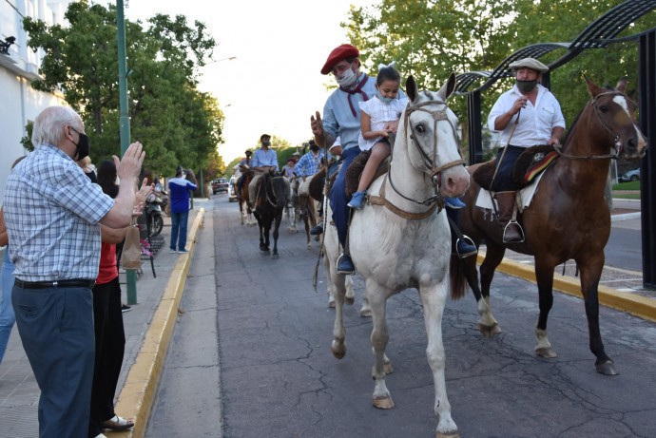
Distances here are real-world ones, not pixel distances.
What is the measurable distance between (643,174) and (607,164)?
290 centimetres

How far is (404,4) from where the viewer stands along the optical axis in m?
37.2

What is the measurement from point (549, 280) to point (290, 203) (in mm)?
15323

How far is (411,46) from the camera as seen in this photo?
107 ft

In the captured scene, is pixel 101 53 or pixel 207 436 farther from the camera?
pixel 101 53

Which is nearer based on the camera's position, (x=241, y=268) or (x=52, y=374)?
(x=52, y=374)

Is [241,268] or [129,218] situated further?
[241,268]

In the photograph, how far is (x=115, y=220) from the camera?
3.51 metres

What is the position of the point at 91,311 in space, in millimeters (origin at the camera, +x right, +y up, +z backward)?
(-1297, -506, -3701)

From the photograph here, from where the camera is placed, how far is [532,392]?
5461 millimetres

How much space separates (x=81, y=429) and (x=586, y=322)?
19.5ft

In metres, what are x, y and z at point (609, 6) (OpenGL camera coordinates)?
(10.26, 7.75, -24.53)

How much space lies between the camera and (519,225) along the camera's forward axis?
21.8ft

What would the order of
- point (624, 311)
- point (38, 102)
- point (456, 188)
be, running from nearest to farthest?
point (456, 188)
point (624, 311)
point (38, 102)

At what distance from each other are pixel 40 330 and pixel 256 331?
4.92 meters

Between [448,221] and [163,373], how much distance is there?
10.8ft

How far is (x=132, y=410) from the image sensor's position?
5148 mm

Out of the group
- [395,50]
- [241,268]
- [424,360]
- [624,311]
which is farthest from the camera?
[395,50]

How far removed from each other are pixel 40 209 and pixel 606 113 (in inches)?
187

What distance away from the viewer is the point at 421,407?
5.29 m

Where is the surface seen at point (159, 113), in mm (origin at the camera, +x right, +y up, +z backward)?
(-4244, 2654, -16953)

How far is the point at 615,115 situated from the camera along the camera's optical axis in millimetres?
5875

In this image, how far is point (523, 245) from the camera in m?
6.75
